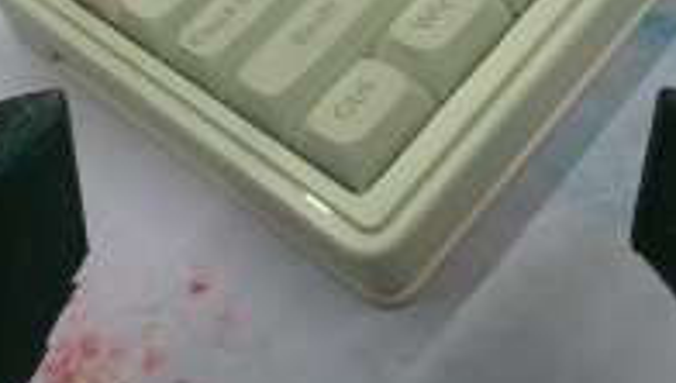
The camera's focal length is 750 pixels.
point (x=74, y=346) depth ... 6.3 in.
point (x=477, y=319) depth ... 5.5 in.
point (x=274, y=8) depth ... 6.0 in.
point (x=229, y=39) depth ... 5.9 in.
